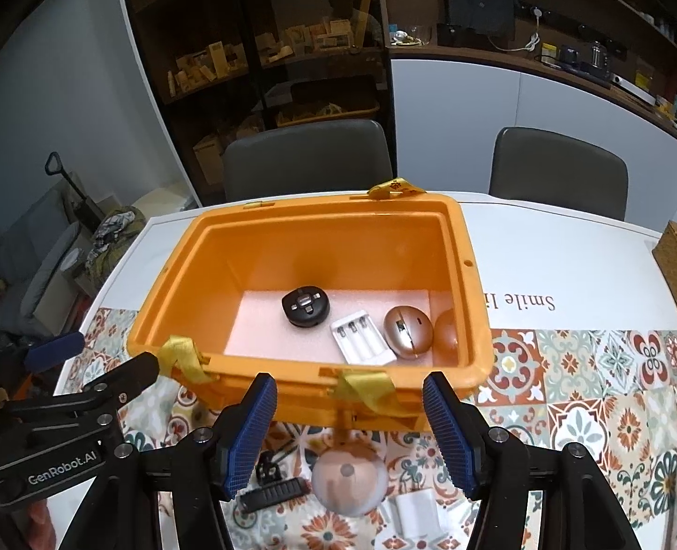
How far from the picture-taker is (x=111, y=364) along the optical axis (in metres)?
0.369

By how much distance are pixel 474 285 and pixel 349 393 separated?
4.55 inches

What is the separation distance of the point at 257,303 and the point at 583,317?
469mm

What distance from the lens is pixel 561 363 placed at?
266mm

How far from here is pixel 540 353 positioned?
0.926ft

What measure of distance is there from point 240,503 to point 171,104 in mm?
1264

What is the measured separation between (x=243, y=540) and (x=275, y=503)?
7.5cm

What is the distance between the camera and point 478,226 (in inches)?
17.53

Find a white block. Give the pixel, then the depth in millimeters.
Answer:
(416, 510), 185 millimeters

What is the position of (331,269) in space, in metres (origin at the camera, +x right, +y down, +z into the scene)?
(-0.009, -0.006, 0.349)

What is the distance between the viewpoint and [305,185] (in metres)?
0.619

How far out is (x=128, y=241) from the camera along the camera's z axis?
107.7 centimetres

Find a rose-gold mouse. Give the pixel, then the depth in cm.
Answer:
[408,331], 29.0 cm

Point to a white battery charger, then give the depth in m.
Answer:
[362,337], 0.317 m

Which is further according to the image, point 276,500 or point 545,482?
point 276,500

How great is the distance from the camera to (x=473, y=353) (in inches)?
6.27

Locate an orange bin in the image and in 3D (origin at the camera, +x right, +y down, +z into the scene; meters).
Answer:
[471, 301], at (0.091, 0.017, 0.183)

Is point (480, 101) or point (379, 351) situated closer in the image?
point (379, 351)

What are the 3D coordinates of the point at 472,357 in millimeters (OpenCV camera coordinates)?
(83, 49, 160)

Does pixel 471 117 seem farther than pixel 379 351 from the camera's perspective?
Yes

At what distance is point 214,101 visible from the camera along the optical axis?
108.6 centimetres
